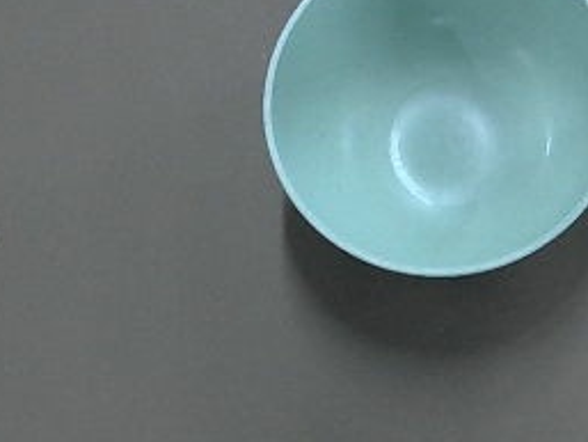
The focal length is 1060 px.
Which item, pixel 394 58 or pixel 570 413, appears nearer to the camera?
pixel 570 413

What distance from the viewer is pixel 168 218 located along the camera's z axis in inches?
18.39

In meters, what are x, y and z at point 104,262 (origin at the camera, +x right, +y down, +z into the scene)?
(-0.080, 0.018, 0.469)

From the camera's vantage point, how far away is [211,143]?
47.1 cm

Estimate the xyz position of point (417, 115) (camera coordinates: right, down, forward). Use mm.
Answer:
(51, -44, 441)

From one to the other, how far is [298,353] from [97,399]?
0.087 meters

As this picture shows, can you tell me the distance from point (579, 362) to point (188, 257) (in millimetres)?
171

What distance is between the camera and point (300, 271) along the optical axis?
44.9 centimetres

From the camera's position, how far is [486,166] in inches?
16.93

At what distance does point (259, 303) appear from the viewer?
44.9cm

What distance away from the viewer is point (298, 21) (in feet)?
1.350

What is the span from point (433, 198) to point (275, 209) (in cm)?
7.0

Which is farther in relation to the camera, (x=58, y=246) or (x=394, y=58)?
(x=58, y=246)

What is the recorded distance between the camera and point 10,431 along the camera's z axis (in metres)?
0.460

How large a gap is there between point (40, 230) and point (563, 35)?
9.39 inches

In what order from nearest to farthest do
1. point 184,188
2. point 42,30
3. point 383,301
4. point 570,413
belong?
point 570,413 < point 383,301 < point 184,188 < point 42,30

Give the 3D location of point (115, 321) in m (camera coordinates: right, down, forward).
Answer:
(-0.074, 0.043, 0.461)

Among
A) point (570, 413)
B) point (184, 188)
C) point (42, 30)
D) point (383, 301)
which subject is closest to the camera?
point (570, 413)

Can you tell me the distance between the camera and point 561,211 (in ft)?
1.259

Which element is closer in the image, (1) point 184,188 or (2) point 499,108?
(2) point 499,108

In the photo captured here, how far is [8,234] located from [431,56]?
0.199 meters

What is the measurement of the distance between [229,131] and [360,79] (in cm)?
6.7

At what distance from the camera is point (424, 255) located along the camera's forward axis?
404 millimetres
